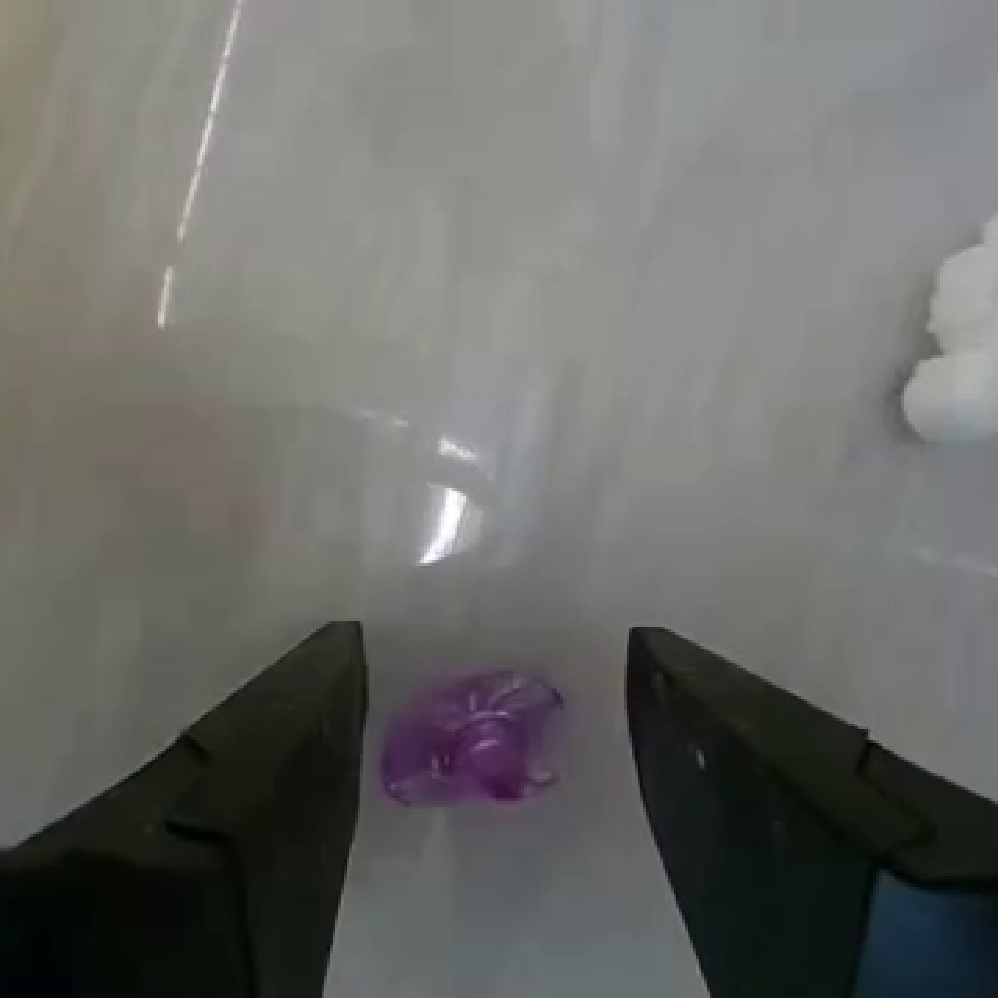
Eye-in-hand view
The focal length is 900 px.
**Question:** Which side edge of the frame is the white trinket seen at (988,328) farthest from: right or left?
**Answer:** Left.

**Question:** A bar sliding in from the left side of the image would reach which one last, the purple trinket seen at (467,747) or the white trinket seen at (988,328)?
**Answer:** The white trinket.

